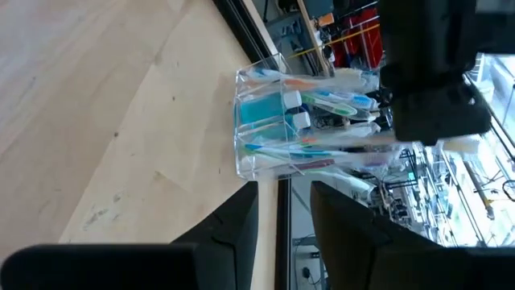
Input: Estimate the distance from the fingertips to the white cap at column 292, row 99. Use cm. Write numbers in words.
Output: Twenty-seven centimetres.
